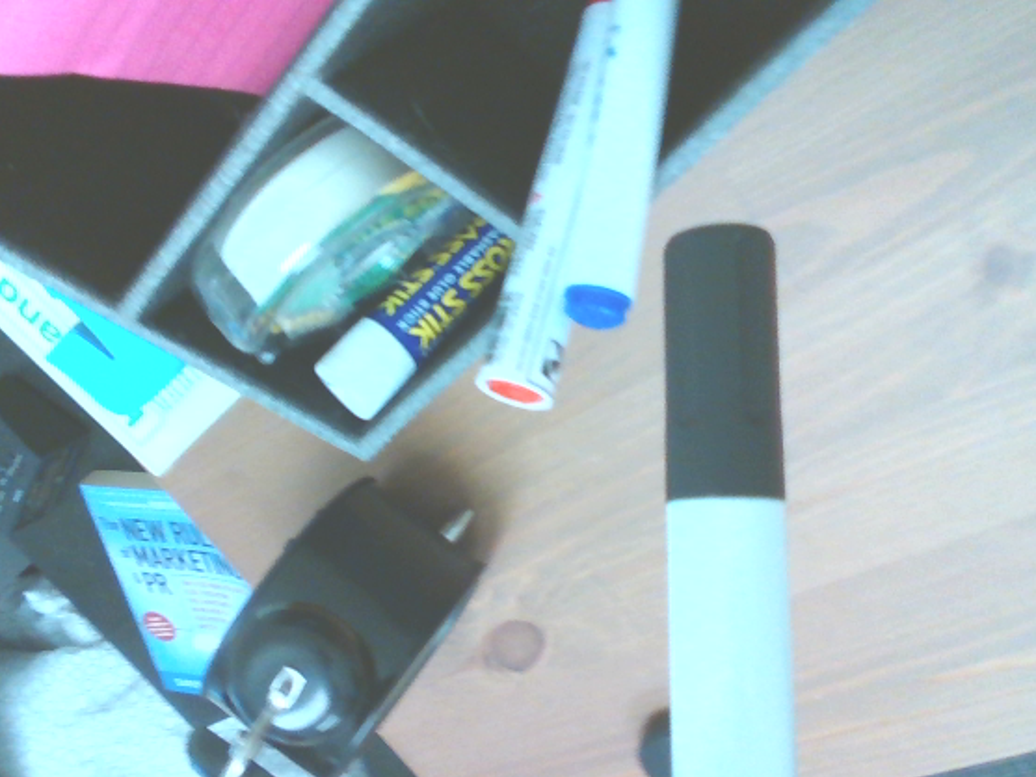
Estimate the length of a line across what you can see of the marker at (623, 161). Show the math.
Actual span ≈ 1.4 cm
Opposite edges: (589, 156), (655, 167)
Span in pixels = √((655 − 589)² + (167 − 156)²) = 67 px
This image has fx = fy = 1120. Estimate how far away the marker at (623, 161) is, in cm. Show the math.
Distance from the camera = focal length × actual span ÷ span in pixels = 1120 × 1.4 ÷ 67 = 23.4 cm
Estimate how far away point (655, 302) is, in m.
0.34
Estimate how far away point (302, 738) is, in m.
0.34
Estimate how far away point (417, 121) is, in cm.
25.4
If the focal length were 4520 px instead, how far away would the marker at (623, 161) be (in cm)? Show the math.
Distance from the camera = focal length × actual span ÷ span in pixels = 4520 × 1.4 ÷ 67 = 94.4 cm
